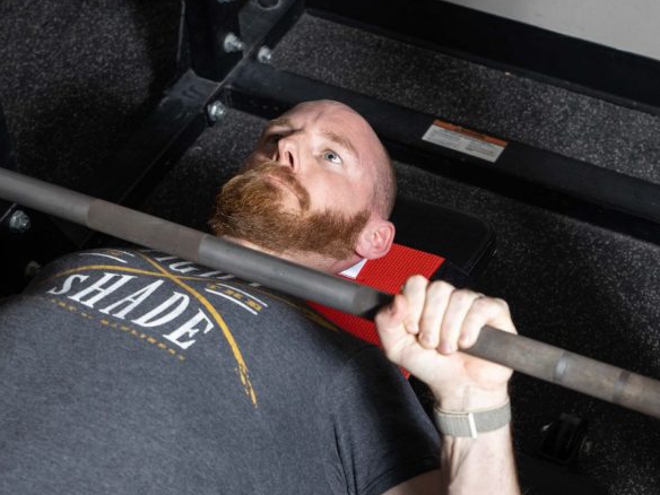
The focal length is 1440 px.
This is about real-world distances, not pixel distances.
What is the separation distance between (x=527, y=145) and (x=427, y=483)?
3.77ft

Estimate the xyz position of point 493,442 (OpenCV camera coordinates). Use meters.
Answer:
(0.17, 0.20, 1.47)

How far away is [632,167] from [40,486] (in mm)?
1492

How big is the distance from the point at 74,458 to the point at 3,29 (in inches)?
65.3

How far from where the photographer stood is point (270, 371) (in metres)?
1.64

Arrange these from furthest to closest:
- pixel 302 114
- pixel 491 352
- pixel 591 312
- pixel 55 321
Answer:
1. pixel 591 312
2. pixel 302 114
3. pixel 55 321
4. pixel 491 352

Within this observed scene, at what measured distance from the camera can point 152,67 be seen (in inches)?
114

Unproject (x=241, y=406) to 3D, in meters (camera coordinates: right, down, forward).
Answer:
(-0.10, 0.18, 1.61)

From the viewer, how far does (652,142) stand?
2.72m

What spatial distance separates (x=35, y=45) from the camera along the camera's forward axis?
295 centimetres

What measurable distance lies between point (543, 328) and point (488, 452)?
37.1 inches

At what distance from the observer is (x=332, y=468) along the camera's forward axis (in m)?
1.67

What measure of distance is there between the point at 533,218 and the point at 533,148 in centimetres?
13

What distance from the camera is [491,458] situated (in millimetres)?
1475

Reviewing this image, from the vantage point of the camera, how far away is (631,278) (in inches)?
97.8

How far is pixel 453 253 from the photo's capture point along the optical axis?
2.21 metres

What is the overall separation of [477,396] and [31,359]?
50cm

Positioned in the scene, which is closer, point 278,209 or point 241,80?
point 278,209

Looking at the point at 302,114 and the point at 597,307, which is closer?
the point at 302,114

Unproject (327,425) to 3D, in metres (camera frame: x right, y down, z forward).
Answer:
(0.00, 0.21, 1.66)

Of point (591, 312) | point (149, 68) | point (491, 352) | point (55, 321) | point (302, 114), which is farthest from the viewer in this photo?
point (149, 68)

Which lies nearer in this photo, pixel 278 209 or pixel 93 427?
pixel 93 427

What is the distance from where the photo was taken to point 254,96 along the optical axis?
109 inches
